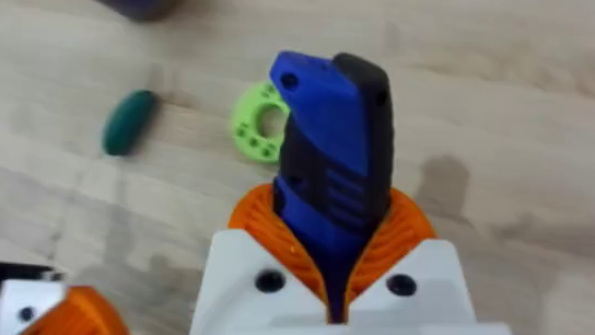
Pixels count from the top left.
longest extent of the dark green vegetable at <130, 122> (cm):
9
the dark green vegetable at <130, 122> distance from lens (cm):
46
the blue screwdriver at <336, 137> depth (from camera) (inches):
6
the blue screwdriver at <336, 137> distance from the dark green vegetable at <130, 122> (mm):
395
